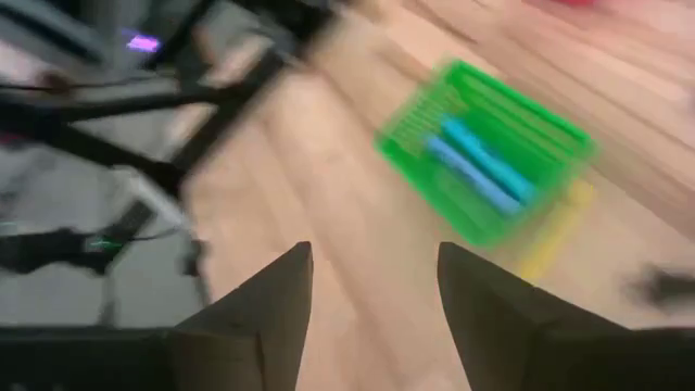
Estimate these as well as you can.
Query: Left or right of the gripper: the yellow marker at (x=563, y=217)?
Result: right
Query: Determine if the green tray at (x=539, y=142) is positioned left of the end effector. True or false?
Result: false
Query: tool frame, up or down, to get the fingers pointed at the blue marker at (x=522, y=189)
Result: down
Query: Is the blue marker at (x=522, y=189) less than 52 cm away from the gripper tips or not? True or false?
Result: true
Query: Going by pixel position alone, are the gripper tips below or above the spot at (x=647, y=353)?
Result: above
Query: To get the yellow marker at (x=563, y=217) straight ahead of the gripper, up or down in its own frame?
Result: down
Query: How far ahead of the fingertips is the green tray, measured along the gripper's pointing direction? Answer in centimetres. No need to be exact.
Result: 20 cm
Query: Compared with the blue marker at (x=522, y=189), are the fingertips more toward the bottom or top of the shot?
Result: bottom
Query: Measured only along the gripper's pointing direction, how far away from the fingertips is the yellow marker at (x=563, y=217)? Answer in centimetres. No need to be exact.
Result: 17 cm
